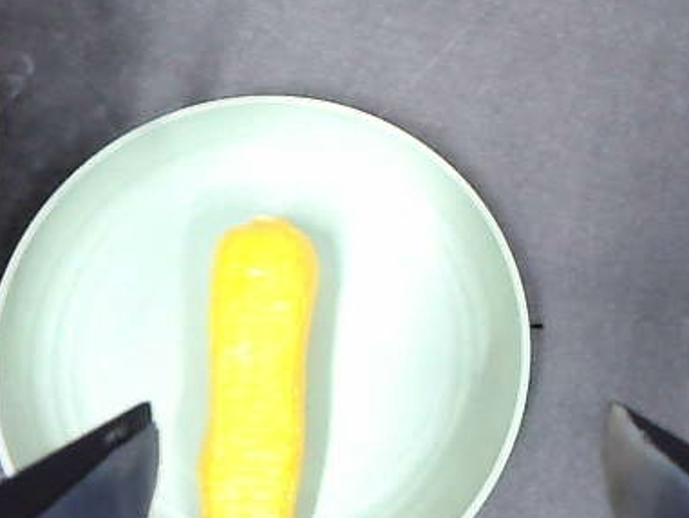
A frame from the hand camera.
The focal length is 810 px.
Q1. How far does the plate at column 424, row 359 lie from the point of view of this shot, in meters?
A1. I'd estimate 0.323 m.

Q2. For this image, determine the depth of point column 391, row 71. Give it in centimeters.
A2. It's roughly 36.6 cm from the lens.

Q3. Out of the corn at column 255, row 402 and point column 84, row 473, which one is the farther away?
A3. Farther: the corn at column 255, row 402

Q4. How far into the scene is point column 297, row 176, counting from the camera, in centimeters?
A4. It's about 34.1 cm away.

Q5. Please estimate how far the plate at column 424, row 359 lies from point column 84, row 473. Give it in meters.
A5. It comes to 0.229 m.

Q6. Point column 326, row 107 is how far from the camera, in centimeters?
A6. The depth is 33.0 cm.

